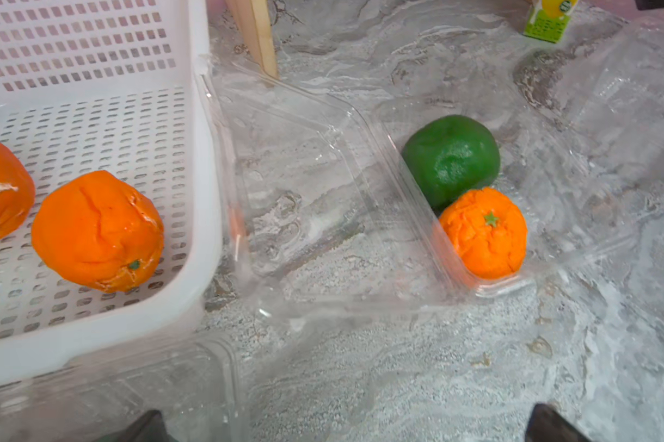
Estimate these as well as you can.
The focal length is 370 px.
Vertical direction of the white basket near 45,55 from the green fruit near 452,157 in the frame: up
To line up with the gripper, the orange near 96,230 must be moved to the right in this image.
In the image, the white basket near 45,55 is, relative to the green fruit near 452,157, on the left.
the orange near 96,230 is the destination; in depth from the camera, the white basket near 45,55 goes closer
Sliding the orange near 96,230 over to the green fruit near 452,157 would move it in the image in this vertical direction: up.
